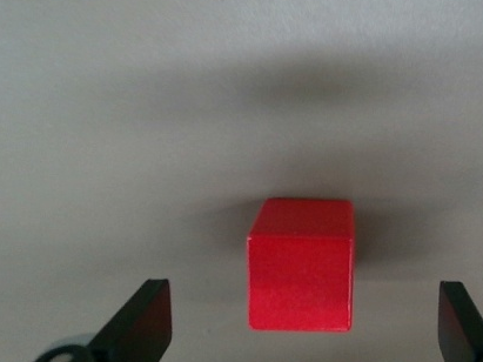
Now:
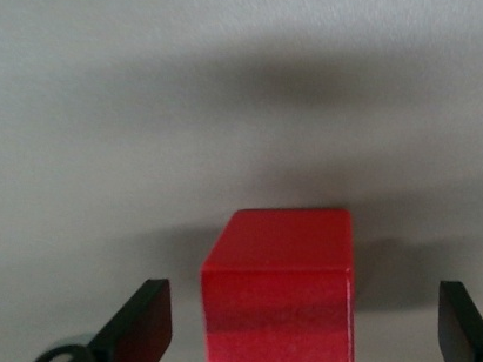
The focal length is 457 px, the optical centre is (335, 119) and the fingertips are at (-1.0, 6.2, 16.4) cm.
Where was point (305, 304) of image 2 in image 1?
[320, 263]
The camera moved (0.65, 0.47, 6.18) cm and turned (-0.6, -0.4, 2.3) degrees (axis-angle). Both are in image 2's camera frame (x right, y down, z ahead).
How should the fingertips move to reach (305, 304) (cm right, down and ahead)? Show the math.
In image 1: (320, 263)
Lens distortion: small
With the camera's turn undone = (320, 263) rotated by (0.6, 0.4, -2.3) degrees = (329, 258)
Parallax in y = 258 - 304 = -46 px
Pixels from centre = 258 - 119 = 139 px
Depth = (focal length * move down - pixels from centre * move ahead) / parallax = (457 * 0.47 - 139 * 6.18) / (-46) = (214.79 - 859.02) / (-46) = -644.23 / (-46) = 14.0 cm
Right of the camera = (x - centre x) * depth / focal length = (305 - 335) * 14.0 / 457 = -0.9 cm
Down from the camera = (y - centre y) * depth / focal length = (304 - 119) * 14.0 / 457 = 5.7 cm
Offset = (right, down, depth) - fingertips = (-0.9, 5.7, 14.0) - (-1.0, 6.2, 16.4) = (0.1, -0.5, -2.4) cm
Between the fingers? yes
